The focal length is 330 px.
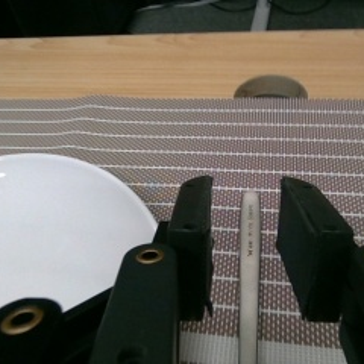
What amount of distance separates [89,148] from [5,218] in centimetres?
6.4

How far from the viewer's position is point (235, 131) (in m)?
0.206

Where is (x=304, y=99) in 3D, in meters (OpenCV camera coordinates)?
(0.082, -0.055, 0.213)

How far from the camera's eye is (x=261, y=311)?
13.9 cm

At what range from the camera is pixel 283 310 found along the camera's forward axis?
0.137 m

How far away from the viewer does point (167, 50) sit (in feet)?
0.910

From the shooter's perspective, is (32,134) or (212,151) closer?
(212,151)

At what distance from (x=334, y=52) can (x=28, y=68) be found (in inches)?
9.95

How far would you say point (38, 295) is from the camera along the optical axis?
162 mm

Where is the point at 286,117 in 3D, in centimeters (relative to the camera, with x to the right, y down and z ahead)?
(6.7, -4.1, 20.5)

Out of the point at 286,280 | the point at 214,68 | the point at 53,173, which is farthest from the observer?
the point at 214,68

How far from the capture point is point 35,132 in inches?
9.47

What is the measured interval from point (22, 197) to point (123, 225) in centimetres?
6.9

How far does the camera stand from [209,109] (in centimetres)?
22.3

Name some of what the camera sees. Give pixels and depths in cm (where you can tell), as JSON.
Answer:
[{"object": "slim silver utensil handle", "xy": [249, 251]}, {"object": "striped placemat", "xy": [320, 137], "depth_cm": 19.1}]

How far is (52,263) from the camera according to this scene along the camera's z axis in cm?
17.1

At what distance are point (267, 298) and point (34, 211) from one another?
0.432ft

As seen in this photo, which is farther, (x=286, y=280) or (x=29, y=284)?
(x=29, y=284)
